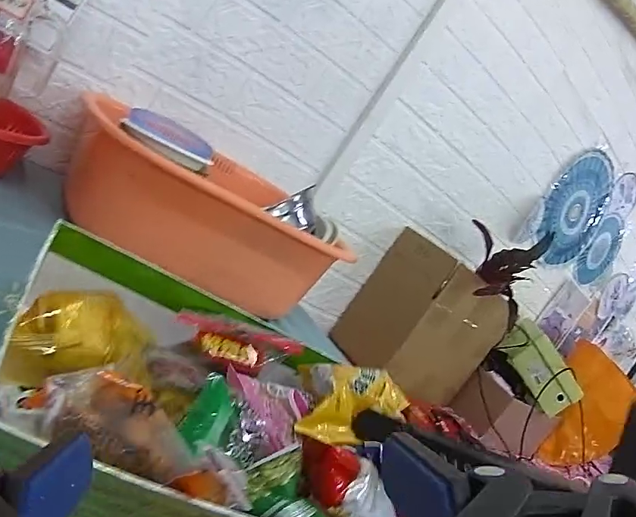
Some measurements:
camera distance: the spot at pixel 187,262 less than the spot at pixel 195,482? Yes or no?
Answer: no
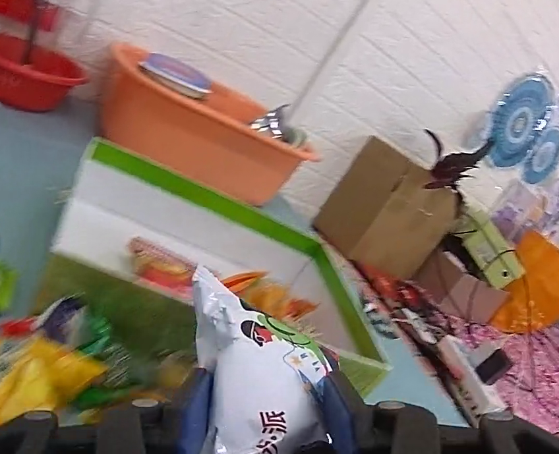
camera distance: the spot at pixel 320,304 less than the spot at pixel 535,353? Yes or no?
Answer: yes
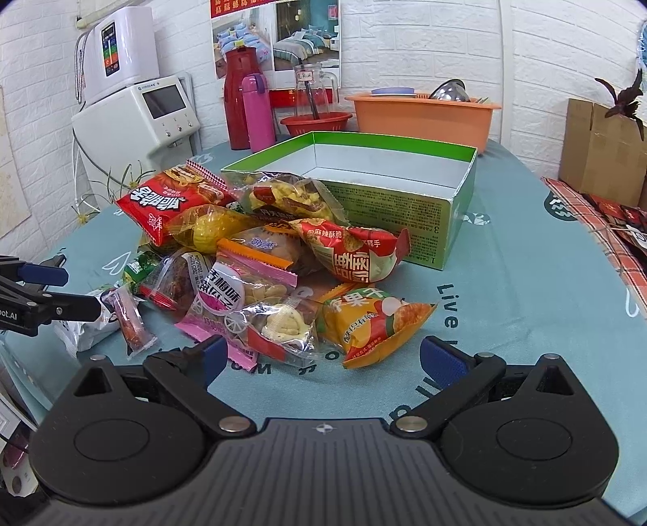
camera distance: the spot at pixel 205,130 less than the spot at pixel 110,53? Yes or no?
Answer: no
